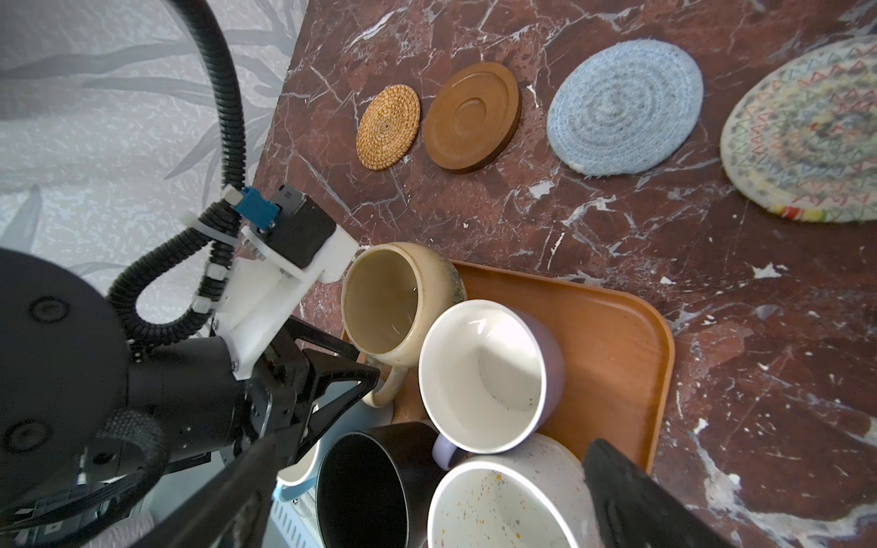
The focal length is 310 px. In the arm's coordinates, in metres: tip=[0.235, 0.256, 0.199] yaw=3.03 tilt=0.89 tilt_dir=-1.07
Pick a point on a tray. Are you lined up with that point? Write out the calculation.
Tray: pixel (613, 335)
Where the gripper would land if lowered straight down: (559, 389)
Gap right in the picture: about 0.042 m
Gap up in the picture: about 0.038 m
Picture right, in the arm's axes = (cos(yaw), sin(yaw)) = (cos(3.03), sin(3.03)) = (-0.994, 0.111)
Picture up, in the arm's axes = (-sin(yaw), cos(yaw)) = (-0.111, -0.994)
Move = gap right * picture right + gap up * picture up = 0.042 * (-0.994, 0.111) + 0.038 * (-0.111, -0.994) = (-0.046, -0.033) m
Target = tip + move = (0.235, 0.256) + (-0.046, -0.033) = (0.189, 0.223) m
Length of the move = sqrt((-0.046)^2 + (-0.033)^2) = 0.057 m
Lined up (within 0.02 m)? 0.057 >= 0.02, so no
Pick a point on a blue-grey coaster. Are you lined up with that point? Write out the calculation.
Blue-grey coaster: pixel (626, 105)
Where the gripper would land if lowered straight down: (559, 389)
Gap right in the picture: about 0.071 m
Gap up in the picture: about 0.206 m
Picture right, in the arm's axes = (cos(yaw), sin(yaw)) = (cos(3.03), sin(3.03)) = (-0.994, 0.111)
Picture up, in the arm's axes = (-sin(yaw), cos(yaw)) = (-0.111, -0.994)
Move = gap right * picture right + gap up * picture up = 0.071 * (-0.994, 0.111) + 0.206 * (-0.111, -0.994) = (-0.093, -0.197) m
Target = tip + move = (0.235, 0.256) + (-0.093, -0.197) = (0.142, 0.059) m
Length of the move = sqrt((-0.093)^2 + (-0.197)^2) = 0.218 m
Lined up (within 0.02 m)? 0.218 >= 0.02, so no
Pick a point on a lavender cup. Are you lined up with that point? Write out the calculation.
Lavender cup: pixel (491, 358)
Where the gripper would land if lowered straight down: (559, 389)
Gap right in the picture: about -0.049 m
Gap up in the picture: about 0.022 m
Picture right, in the arm's axes = (cos(yaw), sin(yaw)) = (cos(3.03), sin(3.03)) = (-0.994, 0.111)
Picture up, in the arm's axes = (-sin(yaw), cos(yaw)) = (-0.111, -0.994)
Move = gap right * picture right + gap up * picture up = -0.049 * (-0.994, 0.111) + 0.022 * (-0.111, -0.994) = (0.046, -0.027) m
Target = tip + move = (0.235, 0.256) + (0.046, -0.027) = (0.281, 0.229) m
Length of the move = sqrt(0.046^2 + (-0.027)^2) = 0.053 m
Lined up (within 0.02 m)? 0.053 >= 0.02, so no
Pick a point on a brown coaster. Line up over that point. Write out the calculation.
Brown coaster: pixel (473, 117)
Where the gripper would land if lowered straight down: (559, 389)
Gap right in the picture: about -0.060 m
Gap up in the picture: about 0.253 m
Picture right, in the arm's axes = (cos(yaw), sin(yaw)) = (cos(3.03), sin(3.03)) = (-0.994, 0.111)
Picture up, in the arm's axes = (-sin(yaw), cos(yaw)) = (-0.111, -0.994)
Move = gap right * picture right + gap up * picture up = -0.060 * (-0.994, 0.111) + 0.253 * (-0.111, -0.994) = (0.032, -0.258) m
Target = tip + move = (0.235, 0.256) + (0.032, -0.258) = (0.267, -0.002) m
Length of the move = sqrt(0.032^2 + (-0.258)^2) = 0.260 m
Already lined up (within 0.02 m)? 0.260 >= 0.02, so no
